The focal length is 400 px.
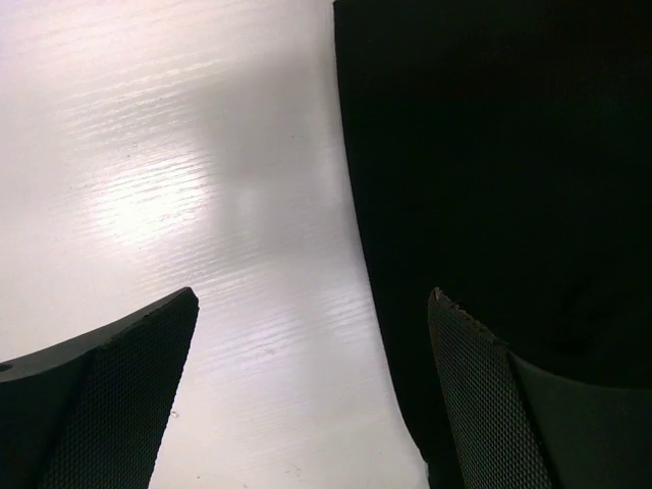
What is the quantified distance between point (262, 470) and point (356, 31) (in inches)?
11.41

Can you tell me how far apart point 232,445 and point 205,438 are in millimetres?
20

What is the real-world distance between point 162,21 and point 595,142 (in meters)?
0.242

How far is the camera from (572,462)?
0.063m

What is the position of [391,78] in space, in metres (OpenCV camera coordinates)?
(0.034, -0.087, 0.205)

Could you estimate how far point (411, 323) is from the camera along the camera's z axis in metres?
0.259

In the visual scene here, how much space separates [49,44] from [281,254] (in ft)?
0.494

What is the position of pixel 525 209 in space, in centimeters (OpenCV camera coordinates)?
(12.0, -2.4, 24.1)

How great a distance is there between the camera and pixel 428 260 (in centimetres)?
24.5

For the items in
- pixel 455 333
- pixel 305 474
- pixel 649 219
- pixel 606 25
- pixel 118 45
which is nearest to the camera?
pixel 455 333

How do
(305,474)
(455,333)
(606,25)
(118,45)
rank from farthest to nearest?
1. (305,474)
2. (606,25)
3. (118,45)
4. (455,333)

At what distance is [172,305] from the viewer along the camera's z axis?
0.408 ft

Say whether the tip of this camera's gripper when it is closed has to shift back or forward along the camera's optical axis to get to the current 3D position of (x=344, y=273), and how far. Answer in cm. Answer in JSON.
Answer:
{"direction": "forward", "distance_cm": 9.3}

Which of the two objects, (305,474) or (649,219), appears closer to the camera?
(649,219)

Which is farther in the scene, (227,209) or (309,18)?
(227,209)

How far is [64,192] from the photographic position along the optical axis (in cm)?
20.7

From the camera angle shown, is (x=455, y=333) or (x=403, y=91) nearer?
(x=455, y=333)

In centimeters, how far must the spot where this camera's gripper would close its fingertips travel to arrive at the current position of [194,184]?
10.4

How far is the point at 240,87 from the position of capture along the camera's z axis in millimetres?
200

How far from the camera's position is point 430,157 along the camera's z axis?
0.223m

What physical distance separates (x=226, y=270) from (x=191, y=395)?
9.2 centimetres

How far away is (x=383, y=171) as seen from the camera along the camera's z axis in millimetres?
222

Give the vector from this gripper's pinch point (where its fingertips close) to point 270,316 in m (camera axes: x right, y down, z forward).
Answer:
(-0.028, 0.025, 0.097)

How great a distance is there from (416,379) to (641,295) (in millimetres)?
165

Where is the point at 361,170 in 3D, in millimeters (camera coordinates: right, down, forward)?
(19, -43, 221)

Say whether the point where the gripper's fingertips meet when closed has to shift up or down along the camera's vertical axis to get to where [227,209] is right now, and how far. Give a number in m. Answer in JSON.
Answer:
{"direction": "up", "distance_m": 0.038}

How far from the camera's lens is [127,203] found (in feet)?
0.698
